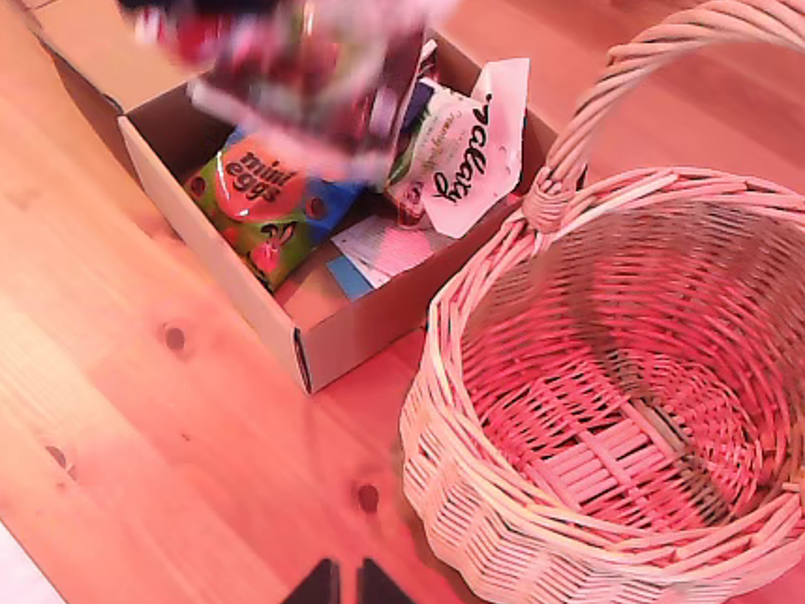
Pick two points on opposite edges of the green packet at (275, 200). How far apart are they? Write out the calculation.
True span: about 8.7 cm
Opposite edges: (225, 146), (318, 246)
Span in the image = sqrt((318 - 225)^2 + (246 - 146)^2) = 137 px
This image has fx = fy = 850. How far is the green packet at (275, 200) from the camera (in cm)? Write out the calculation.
Depth = focal length * true span / span in the image = 850 * 8.7 / 137 = 54.0 cm
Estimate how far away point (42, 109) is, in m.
0.620
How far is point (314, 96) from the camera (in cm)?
38.7
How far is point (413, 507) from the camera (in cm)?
41.7
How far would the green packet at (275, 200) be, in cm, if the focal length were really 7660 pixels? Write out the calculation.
Depth = focal length * true span / span in the image = 7660 * 8.7 / 137 = 486.4 cm
